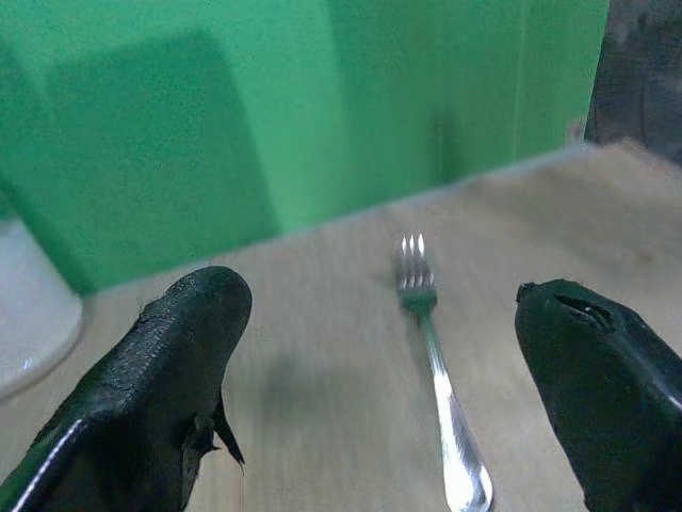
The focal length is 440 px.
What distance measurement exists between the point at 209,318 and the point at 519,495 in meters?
0.18

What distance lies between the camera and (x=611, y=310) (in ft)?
0.25

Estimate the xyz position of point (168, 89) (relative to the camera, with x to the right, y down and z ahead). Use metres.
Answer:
(-0.127, -0.121, 0.316)

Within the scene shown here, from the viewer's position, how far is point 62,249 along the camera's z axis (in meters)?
0.35

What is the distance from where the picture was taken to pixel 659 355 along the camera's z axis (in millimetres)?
66

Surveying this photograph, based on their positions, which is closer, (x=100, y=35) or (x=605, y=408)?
(x=605, y=408)

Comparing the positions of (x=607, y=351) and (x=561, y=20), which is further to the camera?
(x=561, y=20)

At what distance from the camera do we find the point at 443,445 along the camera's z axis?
0.21 metres

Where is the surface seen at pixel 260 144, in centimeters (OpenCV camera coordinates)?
(-6.7, -9.0, 35.6)

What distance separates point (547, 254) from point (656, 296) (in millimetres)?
68

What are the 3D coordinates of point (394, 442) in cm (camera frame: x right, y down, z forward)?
(2.7, 9.5, 22.0)

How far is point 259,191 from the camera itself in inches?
14.84

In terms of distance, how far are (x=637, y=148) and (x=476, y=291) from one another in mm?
229

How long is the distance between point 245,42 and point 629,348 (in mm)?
319

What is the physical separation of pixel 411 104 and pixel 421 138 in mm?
33

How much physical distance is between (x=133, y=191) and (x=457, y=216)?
10.36 inches

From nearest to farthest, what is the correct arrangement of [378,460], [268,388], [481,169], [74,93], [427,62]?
[378,460]
[268,388]
[74,93]
[427,62]
[481,169]

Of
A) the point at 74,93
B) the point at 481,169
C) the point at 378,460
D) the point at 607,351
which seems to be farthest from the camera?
the point at 481,169

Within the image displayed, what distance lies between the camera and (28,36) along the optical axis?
0.28 meters

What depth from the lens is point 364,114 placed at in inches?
14.36

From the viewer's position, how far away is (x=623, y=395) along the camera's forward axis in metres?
0.07

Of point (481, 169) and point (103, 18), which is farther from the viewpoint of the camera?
point (481, 169)

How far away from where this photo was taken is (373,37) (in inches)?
13.11
